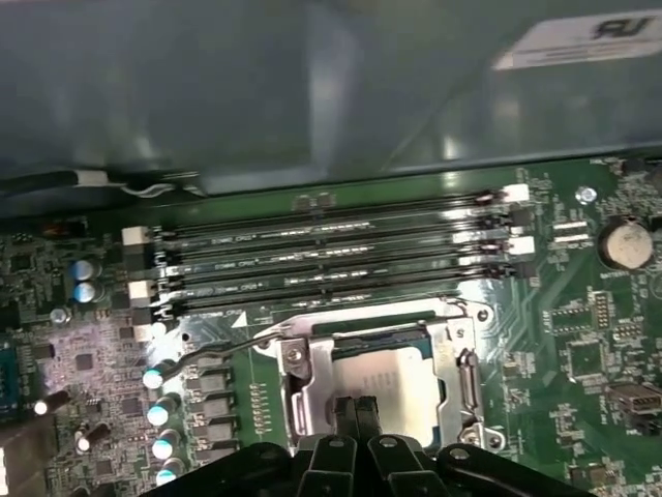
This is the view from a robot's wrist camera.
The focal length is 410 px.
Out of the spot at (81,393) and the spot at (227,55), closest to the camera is the spot at (227,55).
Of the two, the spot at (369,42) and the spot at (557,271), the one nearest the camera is the spot at (369,42).
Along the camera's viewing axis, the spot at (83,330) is 17 centimetres out.
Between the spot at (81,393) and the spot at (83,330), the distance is 3 centimetres.
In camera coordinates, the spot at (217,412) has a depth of 17 centimetres.
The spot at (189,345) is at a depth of 17 centimetres.
